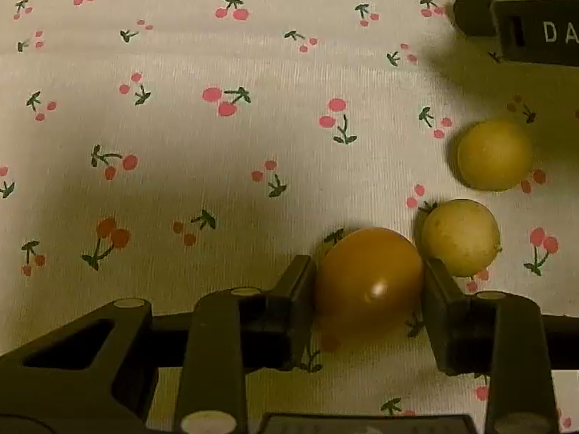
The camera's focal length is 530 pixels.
How far away does the cherry-print cloth at pixel (194, 60) sit from the point where this was shot? Report lengths in inches.
about 7.6 in
Ignore everything else; how wide is the yellow-green fruit at pixel (495, 150)? Report lengths in inches.
about 1.1 in
